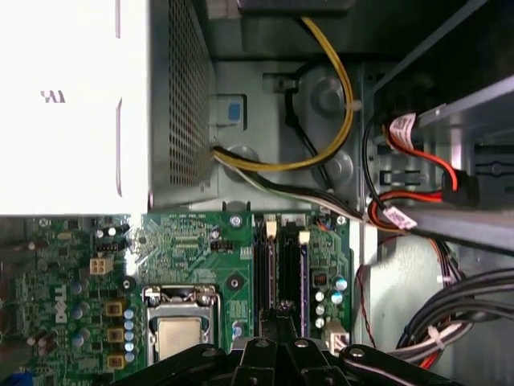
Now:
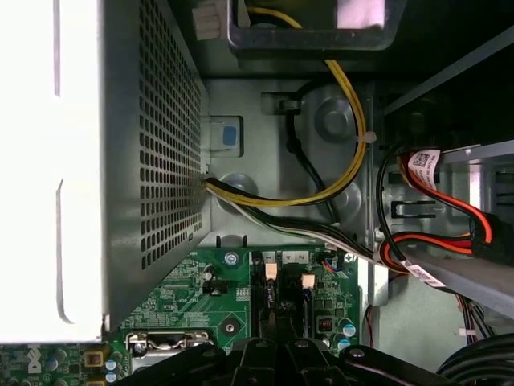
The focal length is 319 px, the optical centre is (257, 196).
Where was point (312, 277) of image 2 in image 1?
[308, 233]
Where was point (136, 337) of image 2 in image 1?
[151, 290]
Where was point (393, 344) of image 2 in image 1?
[382, 300]
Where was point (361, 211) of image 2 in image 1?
[353, 179]
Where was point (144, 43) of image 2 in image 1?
[171, 12]
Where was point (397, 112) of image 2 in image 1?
[383, 89]
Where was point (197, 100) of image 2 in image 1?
[206, 75]
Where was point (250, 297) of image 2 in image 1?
[253, 254]
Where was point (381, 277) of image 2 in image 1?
[371, 240]
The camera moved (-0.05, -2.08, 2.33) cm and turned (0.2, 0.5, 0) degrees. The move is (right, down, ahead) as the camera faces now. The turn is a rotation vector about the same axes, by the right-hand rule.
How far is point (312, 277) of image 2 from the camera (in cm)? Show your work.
Match in image 1: (308, 233)
Lens distortion: small
Without the rotation = (308, 233) rotated by (-0.2, -0.5, 0) degrees = (305, 234)
Shift in y = 234 - 277 = -43 px
Pixels from centre = 234 - 196 = 38 px
Depth = (focal length × move down - pixels from centre × move ahead) / shift = (319 × (-2.08) - 38 × 2.33) / (-43) = (-663.52 - 88.54) / (-43) = -752.06 / (-43) = 17.5 cm
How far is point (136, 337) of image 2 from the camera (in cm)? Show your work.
Match in image 1: (151, 290)
Lens distortion: small
Without the rotation = (151, 290) rotated by (-0.2, -0.5, 0) degrees = (148, 291)
Shift in y = 291 - 337 = -46 px
Pixels from centre = 291 - 196 = 95 px
Depth = (focal length × move down - pixels from centre × move ahead) / shift = (319 × (-2.08) - 95 × 2.33) / (-46) = (-663.52 - 221.35) / (-46) = -884.87 / (-46) = 19.2 cm
